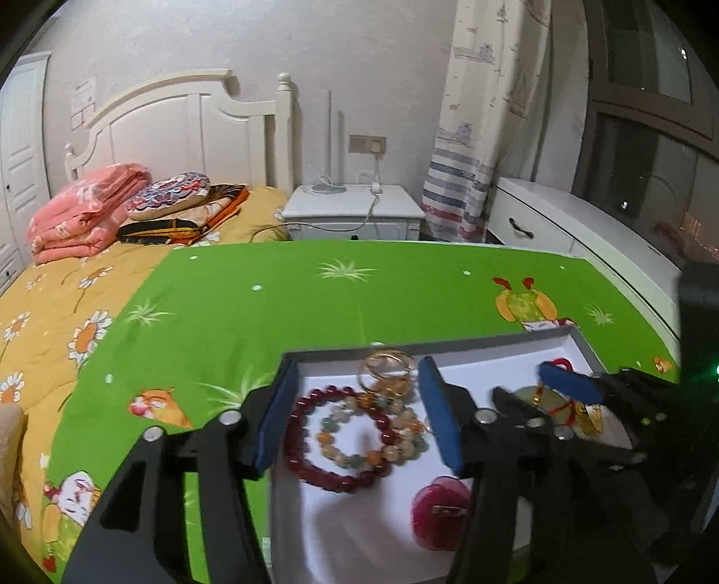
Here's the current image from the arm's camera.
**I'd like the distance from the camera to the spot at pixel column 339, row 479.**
14.5 cm

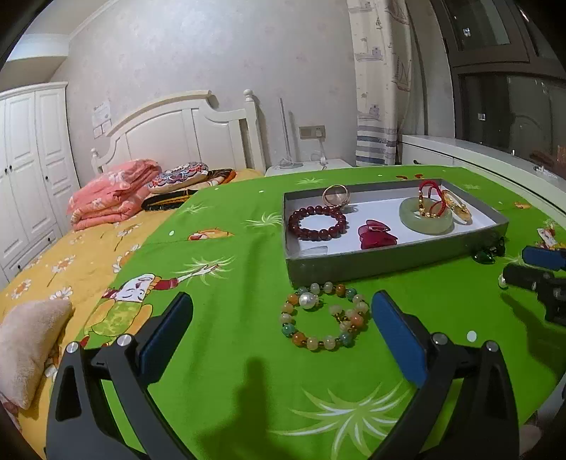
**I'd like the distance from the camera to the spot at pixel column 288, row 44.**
105.6 cm

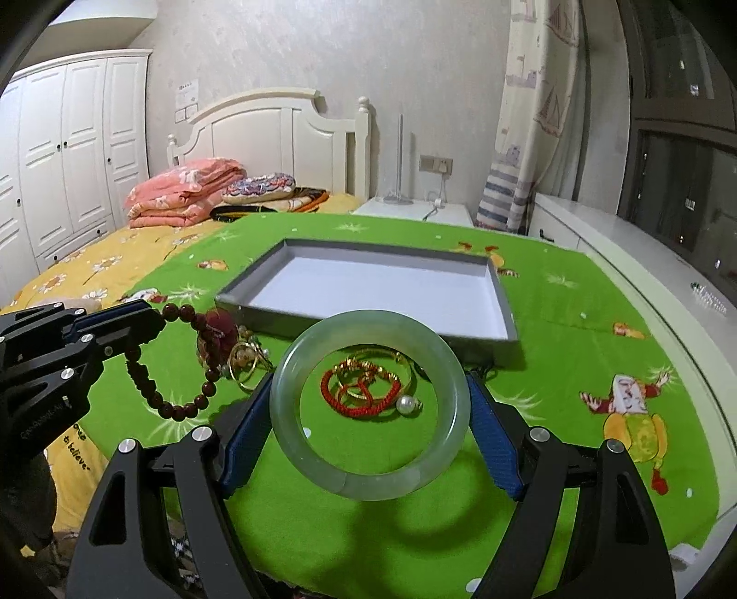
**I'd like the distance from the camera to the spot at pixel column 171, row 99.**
134.5 cm

